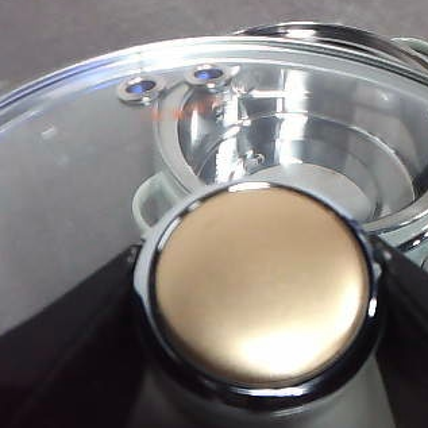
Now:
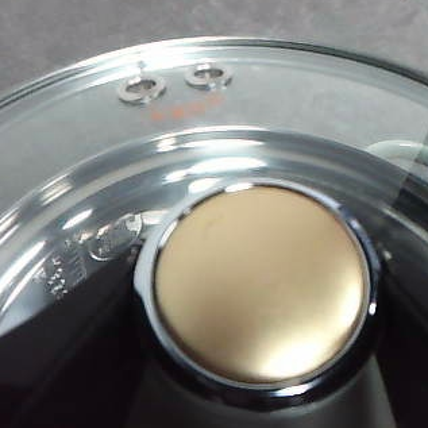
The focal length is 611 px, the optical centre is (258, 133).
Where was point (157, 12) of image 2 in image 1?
out of view
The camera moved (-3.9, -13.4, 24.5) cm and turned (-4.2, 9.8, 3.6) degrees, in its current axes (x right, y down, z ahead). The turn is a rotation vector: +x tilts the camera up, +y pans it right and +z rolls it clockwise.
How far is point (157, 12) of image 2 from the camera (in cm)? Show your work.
Same point in image 1: out of view, so can't triangulate
Depth by eye ≈ 56.0 cm
